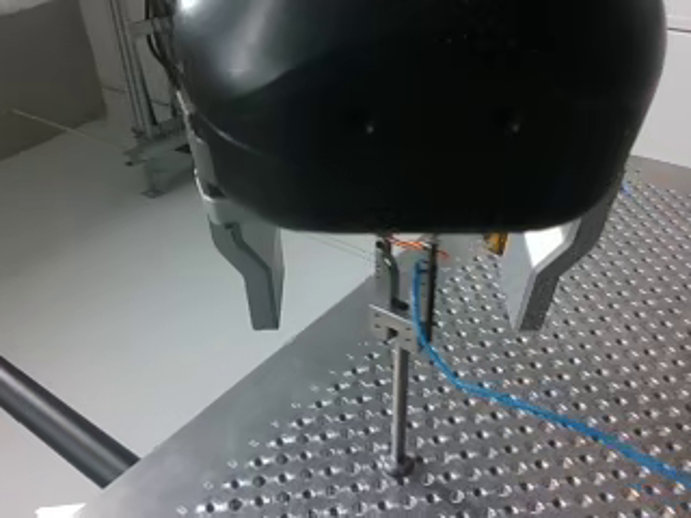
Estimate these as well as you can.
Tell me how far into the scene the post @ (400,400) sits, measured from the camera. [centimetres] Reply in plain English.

Estimated at 37 centimeters.

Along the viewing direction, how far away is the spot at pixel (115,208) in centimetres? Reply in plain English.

Somewhere near 216 centimeters.

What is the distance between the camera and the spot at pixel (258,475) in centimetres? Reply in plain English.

Close to 40 centimeters.

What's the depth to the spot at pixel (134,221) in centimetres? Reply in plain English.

Estimated at 208 centimeters.

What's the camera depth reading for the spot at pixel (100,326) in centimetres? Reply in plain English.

About 166 centimeters from the camera.

